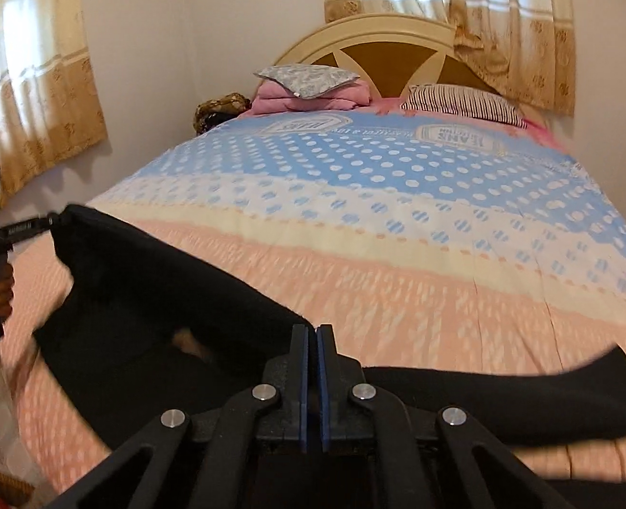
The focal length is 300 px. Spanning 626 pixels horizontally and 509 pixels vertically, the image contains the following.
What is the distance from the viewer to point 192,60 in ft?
5.794

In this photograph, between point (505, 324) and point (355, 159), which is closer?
point (505, 324)

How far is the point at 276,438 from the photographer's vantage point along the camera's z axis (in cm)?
6.3

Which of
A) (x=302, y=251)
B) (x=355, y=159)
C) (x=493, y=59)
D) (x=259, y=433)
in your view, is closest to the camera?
(x=259, y=433)

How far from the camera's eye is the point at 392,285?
332 millimetres

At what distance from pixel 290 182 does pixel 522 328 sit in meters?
0.501

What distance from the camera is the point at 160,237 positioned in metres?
0.478

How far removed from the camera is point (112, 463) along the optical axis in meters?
0.043

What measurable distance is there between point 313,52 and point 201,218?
1.525 meters

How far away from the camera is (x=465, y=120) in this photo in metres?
1.045

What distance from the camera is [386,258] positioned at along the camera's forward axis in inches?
14.87

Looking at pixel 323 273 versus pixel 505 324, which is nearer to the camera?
pixel 505 324

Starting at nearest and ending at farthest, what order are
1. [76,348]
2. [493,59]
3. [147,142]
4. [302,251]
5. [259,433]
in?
[259,433] < [76,348] < [302,251] < [493,59] < [147,142]

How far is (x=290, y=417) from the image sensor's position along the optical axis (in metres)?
0.070

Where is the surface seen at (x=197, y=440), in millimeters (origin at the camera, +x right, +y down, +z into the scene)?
(-29, 48, 60)

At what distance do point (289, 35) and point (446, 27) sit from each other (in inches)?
37.97

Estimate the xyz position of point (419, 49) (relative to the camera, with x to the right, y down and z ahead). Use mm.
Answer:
(588, -1121, 1242)

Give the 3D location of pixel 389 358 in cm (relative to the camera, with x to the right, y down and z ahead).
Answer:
(6.9, 9.2, 24.6)

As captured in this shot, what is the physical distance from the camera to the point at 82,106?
1.076m

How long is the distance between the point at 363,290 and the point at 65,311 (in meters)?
0.413

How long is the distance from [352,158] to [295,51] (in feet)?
4.377

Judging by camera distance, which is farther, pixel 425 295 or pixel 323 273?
pixel 323 273

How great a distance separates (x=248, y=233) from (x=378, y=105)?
3.774 feet
